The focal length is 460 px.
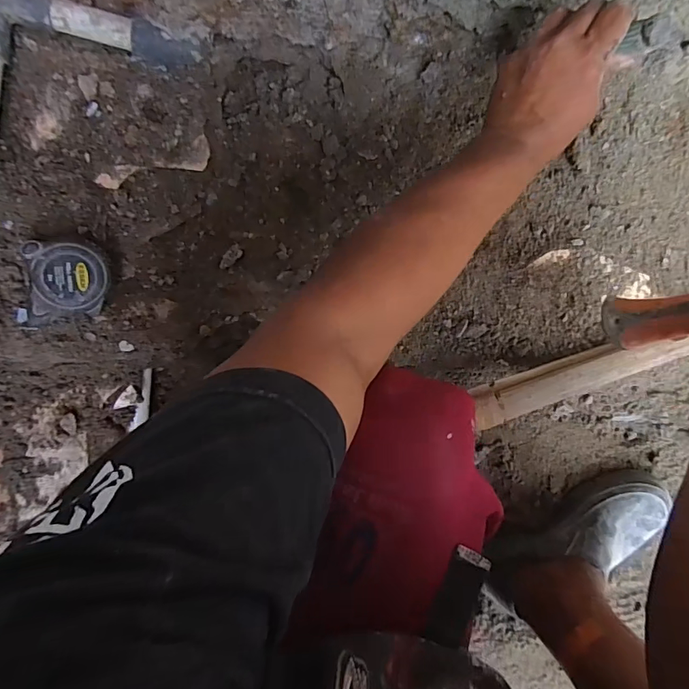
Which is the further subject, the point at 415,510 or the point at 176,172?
the point at 176,172

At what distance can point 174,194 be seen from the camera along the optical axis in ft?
1.51

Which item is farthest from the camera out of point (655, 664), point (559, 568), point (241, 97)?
point (559, 568)

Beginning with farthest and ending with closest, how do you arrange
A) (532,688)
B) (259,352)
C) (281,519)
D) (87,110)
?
(532,688)
(87,110)
(259,352)
(281,519)

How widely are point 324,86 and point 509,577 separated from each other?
63.3cm

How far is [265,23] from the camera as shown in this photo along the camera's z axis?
422mm

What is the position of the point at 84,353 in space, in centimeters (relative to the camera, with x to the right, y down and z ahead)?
(-26.1, 0.7, 47.2)

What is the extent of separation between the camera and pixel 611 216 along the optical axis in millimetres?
495

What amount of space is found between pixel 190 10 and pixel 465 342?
41.4cm

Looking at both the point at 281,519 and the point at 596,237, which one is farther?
the point at 596,237

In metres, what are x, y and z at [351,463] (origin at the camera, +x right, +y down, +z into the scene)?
(0.005, 0.071, 0.282)

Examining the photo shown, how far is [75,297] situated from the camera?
0.43m

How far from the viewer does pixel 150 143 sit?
44.7 cm

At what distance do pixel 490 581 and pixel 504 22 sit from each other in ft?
2.13

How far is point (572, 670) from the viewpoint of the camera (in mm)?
497

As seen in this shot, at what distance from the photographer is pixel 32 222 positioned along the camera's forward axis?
0.42 meters

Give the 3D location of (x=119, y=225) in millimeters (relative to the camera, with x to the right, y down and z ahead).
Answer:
(-222, -119, 456)

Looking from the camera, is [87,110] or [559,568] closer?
[87,110]

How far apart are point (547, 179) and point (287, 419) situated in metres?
0.43

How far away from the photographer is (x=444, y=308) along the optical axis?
505 mm

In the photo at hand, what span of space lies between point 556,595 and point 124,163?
0.68 m

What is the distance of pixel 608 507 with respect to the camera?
594 mm

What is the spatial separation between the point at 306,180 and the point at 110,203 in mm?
195
